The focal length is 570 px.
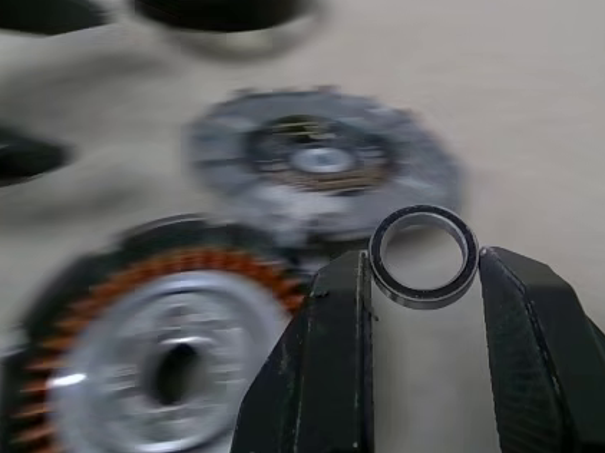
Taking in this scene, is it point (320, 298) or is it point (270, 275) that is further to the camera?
point (270, 275)

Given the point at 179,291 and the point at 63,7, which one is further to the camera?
the point at 63,7

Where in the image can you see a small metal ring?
(422, 257)

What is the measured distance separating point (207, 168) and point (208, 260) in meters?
0.035

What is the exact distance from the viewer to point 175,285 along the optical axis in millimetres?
161

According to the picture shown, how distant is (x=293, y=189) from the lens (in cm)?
17.6

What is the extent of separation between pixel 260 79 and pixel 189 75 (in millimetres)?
32

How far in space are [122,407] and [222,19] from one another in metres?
0.161

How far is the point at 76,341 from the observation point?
149mm

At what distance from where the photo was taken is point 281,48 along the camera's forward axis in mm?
262

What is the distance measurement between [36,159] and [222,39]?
12.9cm

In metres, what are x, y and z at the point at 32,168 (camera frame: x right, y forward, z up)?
(-0.078, 0.170, 0.017)

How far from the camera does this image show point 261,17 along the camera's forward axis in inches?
9.31

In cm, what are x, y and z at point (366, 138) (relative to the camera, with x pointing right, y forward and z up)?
(2.4, 20.6, 3.2)

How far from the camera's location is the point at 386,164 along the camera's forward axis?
194mm

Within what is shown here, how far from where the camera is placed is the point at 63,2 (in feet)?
0.719

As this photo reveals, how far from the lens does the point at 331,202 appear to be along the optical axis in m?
0.170

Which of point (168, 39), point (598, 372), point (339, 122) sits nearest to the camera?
point (598, 372)
